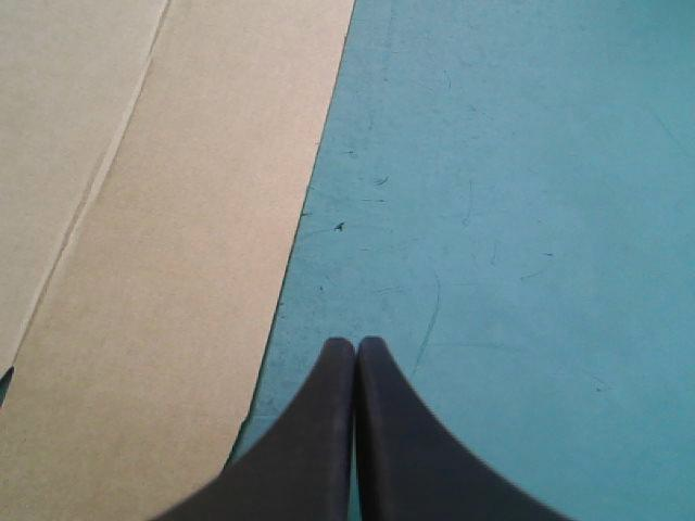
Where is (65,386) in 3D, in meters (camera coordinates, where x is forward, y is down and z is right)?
(0.221, 0.062, -0.114)

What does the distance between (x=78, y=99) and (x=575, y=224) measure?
0.842 ft

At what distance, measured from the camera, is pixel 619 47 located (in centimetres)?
31.2

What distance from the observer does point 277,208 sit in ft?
0.847

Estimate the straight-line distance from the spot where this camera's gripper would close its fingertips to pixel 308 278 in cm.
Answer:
12.7

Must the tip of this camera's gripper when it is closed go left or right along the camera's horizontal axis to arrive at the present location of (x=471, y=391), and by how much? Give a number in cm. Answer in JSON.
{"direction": "right", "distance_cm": 5.3}

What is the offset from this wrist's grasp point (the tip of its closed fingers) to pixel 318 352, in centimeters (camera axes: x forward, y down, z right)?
(11.2, 1.9, -1.3)

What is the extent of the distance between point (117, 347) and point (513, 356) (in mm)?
171

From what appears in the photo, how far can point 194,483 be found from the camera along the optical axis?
0.211 metres

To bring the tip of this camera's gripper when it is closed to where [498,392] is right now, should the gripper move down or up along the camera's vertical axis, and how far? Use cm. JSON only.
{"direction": "down", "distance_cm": 3.6}

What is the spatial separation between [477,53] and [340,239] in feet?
0.454

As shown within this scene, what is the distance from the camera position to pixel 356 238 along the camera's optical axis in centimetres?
25.7

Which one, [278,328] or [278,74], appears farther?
[278,74]

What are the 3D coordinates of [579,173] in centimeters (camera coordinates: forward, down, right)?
(27.9, -3.2, 12.0)

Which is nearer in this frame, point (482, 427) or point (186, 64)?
point (482, 427)

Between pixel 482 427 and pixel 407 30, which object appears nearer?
pixel 482 427

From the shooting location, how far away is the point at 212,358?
9.03 inches

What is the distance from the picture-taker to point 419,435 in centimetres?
8.0

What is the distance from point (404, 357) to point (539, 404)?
0.061 m

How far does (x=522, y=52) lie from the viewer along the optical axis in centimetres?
30.7

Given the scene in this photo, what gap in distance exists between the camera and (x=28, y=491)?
20.5 cm

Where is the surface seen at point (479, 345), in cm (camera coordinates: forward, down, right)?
(24.2, 5.0, 6.0)

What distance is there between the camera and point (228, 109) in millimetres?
278

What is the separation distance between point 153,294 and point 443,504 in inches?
7.90

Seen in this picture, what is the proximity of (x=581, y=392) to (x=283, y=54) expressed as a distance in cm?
22.4
